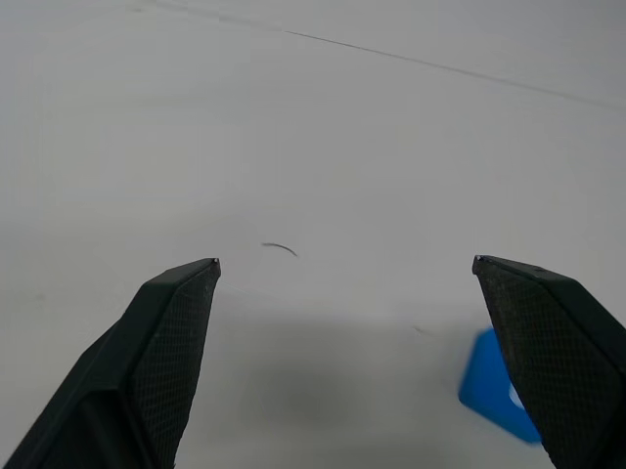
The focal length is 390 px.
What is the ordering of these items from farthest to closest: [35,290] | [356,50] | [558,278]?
[356,50], [35,290], [558,278]

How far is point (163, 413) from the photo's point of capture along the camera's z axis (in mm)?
67

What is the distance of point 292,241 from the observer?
16.8cm

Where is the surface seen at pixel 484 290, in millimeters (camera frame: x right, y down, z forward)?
(45, 15, 99)

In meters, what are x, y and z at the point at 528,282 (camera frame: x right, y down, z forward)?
(0.045, 0.010, 0.080)

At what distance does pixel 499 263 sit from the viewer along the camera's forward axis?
92mm

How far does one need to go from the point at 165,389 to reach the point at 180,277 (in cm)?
2.2

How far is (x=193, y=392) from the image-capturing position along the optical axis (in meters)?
0.083

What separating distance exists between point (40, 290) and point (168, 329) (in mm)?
96

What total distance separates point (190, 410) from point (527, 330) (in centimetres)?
7.3

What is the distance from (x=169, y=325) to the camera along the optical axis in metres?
0.070

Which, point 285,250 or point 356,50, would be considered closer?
point 285,250

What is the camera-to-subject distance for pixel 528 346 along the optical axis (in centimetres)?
7.9

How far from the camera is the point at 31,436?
54 mm

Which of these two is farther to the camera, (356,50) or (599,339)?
(356,50)

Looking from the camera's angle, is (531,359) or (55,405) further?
(531,359)

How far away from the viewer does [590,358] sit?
6.3 cm

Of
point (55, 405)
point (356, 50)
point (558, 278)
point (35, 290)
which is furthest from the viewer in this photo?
point (356, 50)

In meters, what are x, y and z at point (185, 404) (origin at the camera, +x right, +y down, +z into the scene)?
(-0.025, 0.034, 0.077)

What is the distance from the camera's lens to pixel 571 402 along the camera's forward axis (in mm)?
66

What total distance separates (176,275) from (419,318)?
0.325ft
